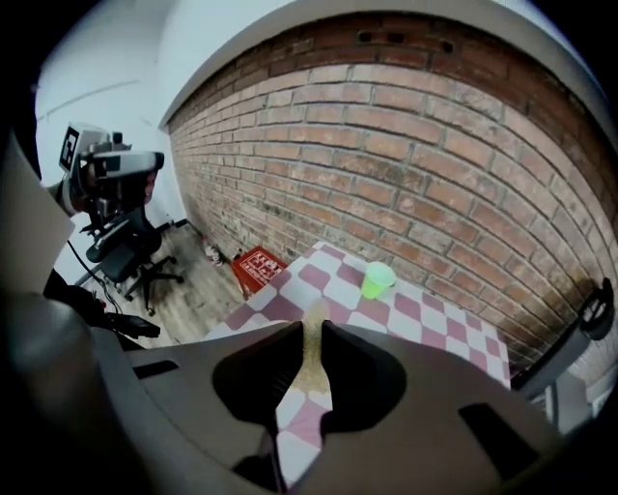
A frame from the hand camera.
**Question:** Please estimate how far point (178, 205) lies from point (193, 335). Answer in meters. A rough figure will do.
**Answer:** Looks like 1.98 meters.

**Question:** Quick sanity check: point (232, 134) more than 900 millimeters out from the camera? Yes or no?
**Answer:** no

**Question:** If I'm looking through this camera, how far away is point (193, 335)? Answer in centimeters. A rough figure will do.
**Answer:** Roughly 86 centimeters.

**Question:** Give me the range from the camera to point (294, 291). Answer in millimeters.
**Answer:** It's 360 millimeters away.

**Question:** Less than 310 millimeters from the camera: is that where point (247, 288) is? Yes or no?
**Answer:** no

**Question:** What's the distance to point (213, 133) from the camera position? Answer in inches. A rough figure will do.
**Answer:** Its depth is about 24 inches.

